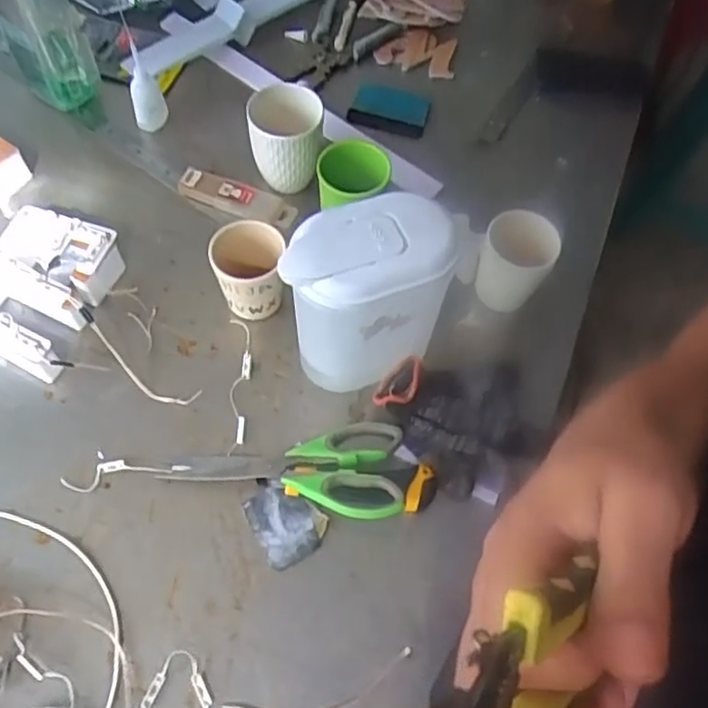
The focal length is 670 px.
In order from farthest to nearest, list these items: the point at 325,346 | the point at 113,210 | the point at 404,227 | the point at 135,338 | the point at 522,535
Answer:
the point at 113,210 → the point at 135,338 → the point at 325,346 → the point at 404,227 → the point at 522,535

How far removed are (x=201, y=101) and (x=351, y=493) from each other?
1.789 feet

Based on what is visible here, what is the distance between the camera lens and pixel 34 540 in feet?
1.92

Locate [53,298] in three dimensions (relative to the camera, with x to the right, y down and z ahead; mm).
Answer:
(-303, -56, 672)

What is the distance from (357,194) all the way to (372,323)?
17.1 cm

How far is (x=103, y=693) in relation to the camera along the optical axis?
53.0cm

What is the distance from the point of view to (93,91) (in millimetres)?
824

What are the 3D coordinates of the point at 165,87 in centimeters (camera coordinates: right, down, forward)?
(-23.8, -33.7, 84.3)

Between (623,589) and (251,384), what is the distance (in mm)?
502

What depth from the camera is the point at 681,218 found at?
1665 mm

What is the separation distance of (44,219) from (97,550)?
13.56 inches

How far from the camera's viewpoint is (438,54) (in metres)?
0.85

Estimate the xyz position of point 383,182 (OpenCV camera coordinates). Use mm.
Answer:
(29, -167, 650)

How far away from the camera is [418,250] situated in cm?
50.7

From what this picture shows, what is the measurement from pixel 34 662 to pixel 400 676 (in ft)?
0.96

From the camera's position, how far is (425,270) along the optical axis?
505 mm

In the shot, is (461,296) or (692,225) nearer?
(461,296)

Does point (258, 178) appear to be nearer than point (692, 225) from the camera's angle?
Yes

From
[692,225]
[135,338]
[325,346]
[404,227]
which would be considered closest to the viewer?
[404,227]

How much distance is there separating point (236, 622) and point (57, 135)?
62.1 cm

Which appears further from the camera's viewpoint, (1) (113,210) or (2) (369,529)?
(1) (113,210)

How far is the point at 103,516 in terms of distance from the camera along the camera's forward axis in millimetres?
592

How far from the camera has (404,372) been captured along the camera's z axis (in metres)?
0.64
